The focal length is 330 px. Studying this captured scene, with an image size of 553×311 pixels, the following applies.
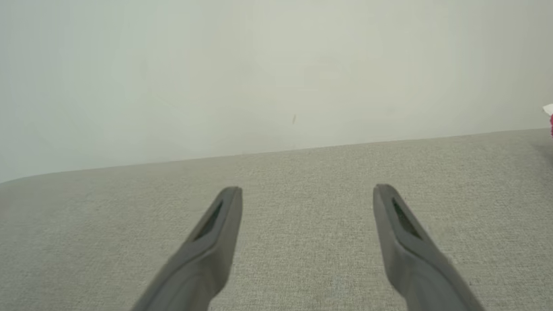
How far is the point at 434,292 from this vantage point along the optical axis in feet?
0.220

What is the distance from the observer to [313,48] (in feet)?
1.912

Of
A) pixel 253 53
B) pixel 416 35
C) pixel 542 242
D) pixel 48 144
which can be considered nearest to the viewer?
pixel 542 242

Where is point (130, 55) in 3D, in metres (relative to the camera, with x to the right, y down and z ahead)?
(-0.271, -0.185, 0.671)

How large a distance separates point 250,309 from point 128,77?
58.9 cm

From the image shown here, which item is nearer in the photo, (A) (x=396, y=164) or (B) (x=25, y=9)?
(A) (x=396, y=164)

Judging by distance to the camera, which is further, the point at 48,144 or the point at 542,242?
the point at 48,144

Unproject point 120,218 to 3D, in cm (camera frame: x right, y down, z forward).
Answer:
(-17.3, 7.1, 38.4)

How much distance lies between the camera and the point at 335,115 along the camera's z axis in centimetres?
61.7

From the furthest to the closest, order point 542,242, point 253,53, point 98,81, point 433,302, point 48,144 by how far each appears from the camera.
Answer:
point 48,144 > point 98,81 > point 253,53 > point 542,242 > point 433,302

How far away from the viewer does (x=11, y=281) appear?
32.2cm

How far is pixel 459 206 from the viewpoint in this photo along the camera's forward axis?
27.9cm

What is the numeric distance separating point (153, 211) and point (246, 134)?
0.320 meters

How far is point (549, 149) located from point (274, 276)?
1.145ft

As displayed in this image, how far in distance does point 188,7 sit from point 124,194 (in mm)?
349

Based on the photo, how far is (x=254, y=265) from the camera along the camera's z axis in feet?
0.874

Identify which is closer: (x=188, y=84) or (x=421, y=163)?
(x=421, y=163)

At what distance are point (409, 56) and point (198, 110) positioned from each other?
405mm

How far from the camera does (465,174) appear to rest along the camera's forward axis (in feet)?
1.075

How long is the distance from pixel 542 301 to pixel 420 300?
0.189 meters

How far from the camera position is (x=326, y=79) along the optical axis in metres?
0.596

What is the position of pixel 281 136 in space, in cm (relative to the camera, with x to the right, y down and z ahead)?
(1.1, -3.8, 65.8)

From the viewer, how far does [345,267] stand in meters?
0.244
